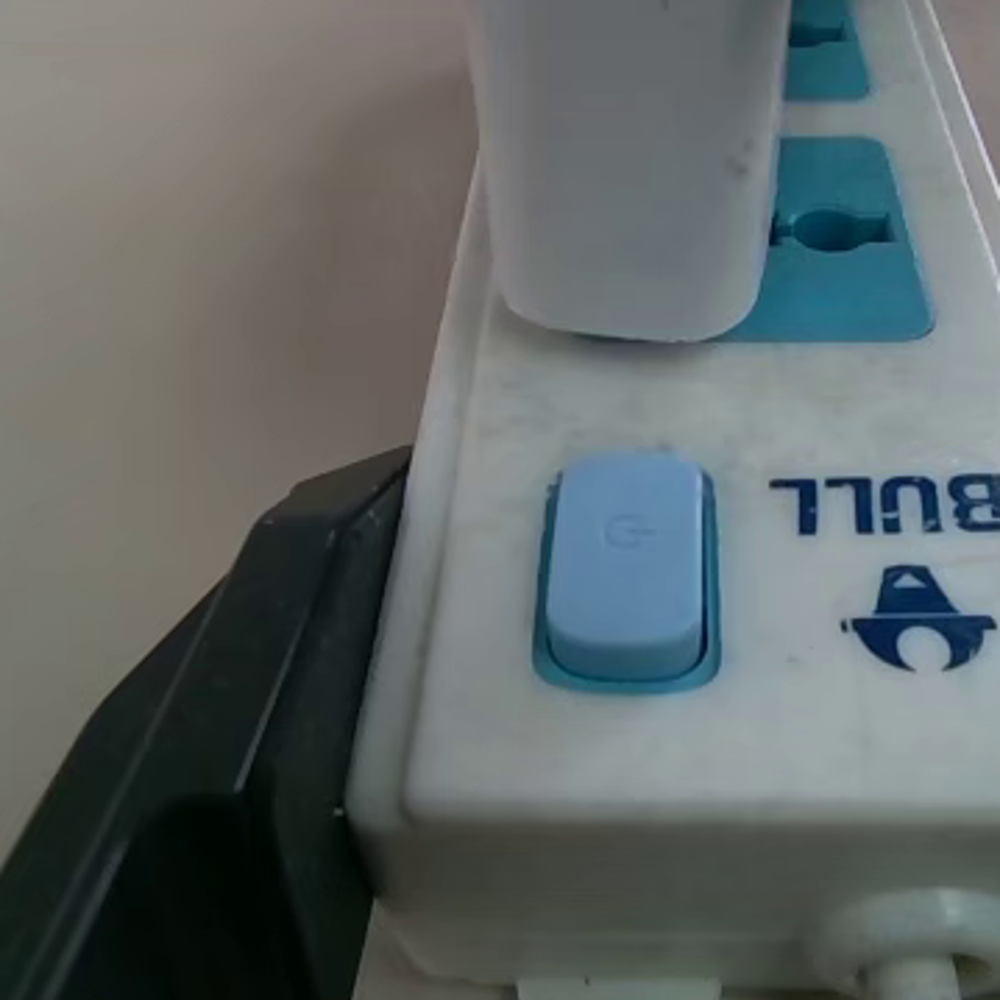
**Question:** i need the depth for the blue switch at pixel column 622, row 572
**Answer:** Approximately 79mm

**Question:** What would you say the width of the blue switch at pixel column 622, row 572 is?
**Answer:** Approximately 12mm

